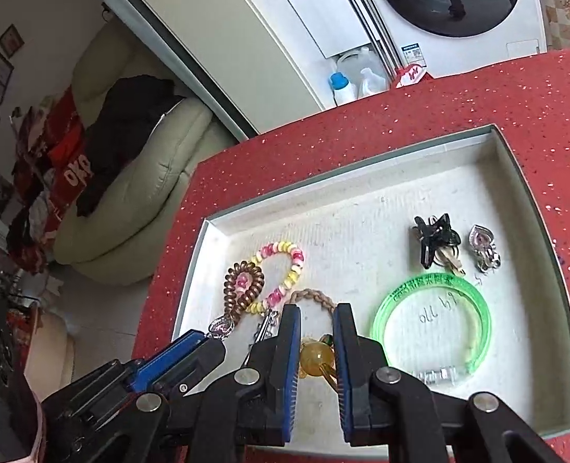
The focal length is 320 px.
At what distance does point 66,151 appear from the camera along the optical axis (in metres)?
1.604

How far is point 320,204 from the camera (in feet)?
0.949

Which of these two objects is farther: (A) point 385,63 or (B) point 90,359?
(B) point 90,359

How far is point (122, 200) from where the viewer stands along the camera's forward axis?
3.149 feet

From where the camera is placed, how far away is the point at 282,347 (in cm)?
8.9

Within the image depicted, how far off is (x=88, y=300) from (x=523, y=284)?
236.1 cm

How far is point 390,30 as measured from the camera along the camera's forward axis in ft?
2.958

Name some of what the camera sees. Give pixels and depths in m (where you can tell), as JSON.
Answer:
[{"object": "silver pendant", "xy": [482, 246], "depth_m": 0.179}, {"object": "grey tray", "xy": [552, 296], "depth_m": 0.128}, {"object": "yellow bead ornament", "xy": [315, 358], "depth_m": 0.112}, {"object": "green bangle", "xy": [432, 322]}]

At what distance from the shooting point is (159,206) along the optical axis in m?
0.935

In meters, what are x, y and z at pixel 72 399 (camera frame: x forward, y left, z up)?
(0.154, 0.142, -0.108)

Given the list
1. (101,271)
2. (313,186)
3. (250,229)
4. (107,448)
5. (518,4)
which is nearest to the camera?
(107,448)

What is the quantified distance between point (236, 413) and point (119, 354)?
166.0 centimetres

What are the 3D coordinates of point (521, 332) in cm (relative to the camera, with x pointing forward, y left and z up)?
(14.1, -13.5, -5.9)

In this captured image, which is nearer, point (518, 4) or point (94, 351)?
point (518, 4)

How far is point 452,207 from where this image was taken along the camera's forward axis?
8.41 inches

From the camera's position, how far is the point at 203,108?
1.034m

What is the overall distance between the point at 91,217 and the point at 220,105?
0.641 metres

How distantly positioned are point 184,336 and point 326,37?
115.9 centimetres
